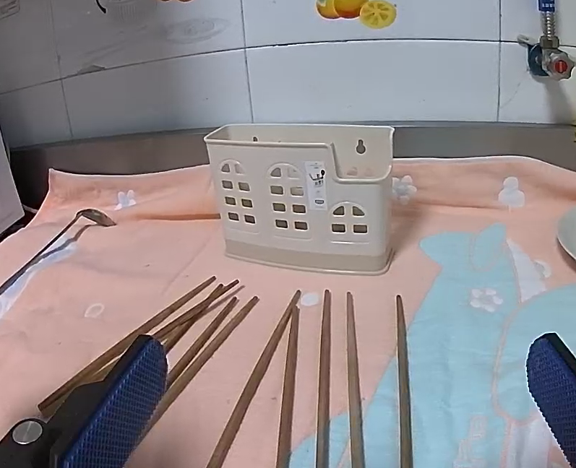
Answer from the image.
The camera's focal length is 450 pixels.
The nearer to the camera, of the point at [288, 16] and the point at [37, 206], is the point at [288, 16].
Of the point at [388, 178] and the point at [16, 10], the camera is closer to the point at [388, 178].
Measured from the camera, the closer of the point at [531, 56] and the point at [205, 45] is the point at [531, 56].
